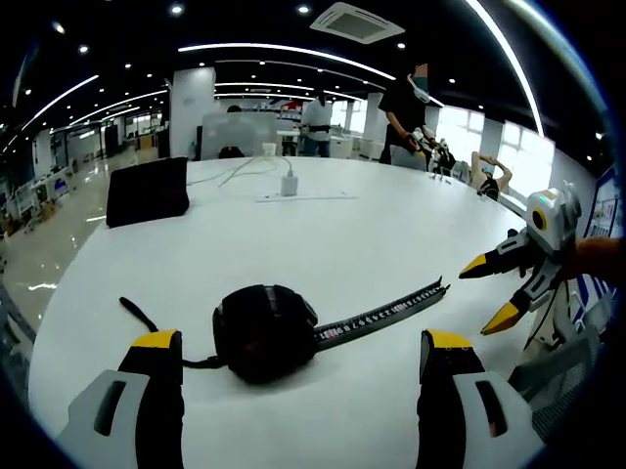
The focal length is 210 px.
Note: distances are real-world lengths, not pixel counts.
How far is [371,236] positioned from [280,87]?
6.593 metres

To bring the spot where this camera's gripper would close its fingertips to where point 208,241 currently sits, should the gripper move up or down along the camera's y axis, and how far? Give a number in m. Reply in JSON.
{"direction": "up", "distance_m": 0.053}

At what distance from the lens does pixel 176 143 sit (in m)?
3.895

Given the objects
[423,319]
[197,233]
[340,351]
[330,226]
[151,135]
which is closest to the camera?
[340,351]

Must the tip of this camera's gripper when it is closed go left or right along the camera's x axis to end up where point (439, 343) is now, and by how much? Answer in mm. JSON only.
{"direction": "right", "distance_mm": 65}

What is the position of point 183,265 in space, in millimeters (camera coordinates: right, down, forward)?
(-196, 42, 283)

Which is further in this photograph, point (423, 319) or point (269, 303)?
point (423, 319)

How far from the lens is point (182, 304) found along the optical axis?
0.729 feet

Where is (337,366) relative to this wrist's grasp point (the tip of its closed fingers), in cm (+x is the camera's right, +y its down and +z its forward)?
(2.8, 7.5, 6.8)

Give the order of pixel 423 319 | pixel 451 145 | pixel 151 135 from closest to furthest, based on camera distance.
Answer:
pixel 423 319, pixel 151 135, pixel 451 145

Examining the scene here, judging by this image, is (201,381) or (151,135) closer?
(201,381)

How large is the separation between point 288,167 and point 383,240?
1.965 ft

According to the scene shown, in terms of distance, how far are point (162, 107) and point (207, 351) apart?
5.919 meters

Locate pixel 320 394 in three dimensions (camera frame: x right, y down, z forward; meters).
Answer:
(0.012, 0.148, 0.156)

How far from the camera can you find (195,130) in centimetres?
399.0

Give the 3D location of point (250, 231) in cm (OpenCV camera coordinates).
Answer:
(-10.9, -1.5, 38.7)

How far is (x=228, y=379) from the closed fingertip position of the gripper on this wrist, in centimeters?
12.0

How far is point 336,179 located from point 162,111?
5.504m

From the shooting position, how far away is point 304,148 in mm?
2951

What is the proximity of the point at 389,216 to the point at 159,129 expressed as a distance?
568.6cm

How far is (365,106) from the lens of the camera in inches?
206.72

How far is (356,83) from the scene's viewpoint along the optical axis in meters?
4.963

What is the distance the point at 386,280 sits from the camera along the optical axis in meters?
0.304

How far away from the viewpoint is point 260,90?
16.528ft

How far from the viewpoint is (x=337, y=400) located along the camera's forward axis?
0.152 metres

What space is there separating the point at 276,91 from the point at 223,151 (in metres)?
5.807
